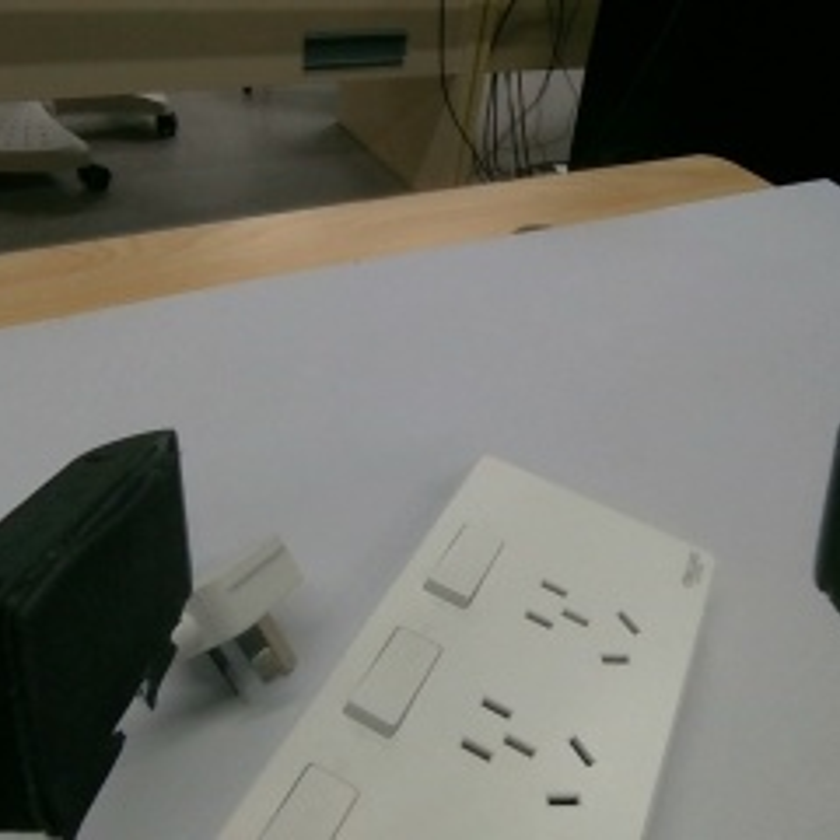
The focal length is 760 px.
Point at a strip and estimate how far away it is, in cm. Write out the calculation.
Location: (502, 684)
Endpoints: (352, 646), (657, 780)
Span in pixels = sqrt((657 - 352)**2 + (780 - 646)**2) = 333 px
Real span ~ 8.4 cm
Distance from the camera = focal length * real span / span in pixels = 760 * 8.4 / 333 = 19.2 cm
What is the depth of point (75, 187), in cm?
164.9
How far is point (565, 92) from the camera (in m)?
1.70
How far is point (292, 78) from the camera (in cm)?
138.0
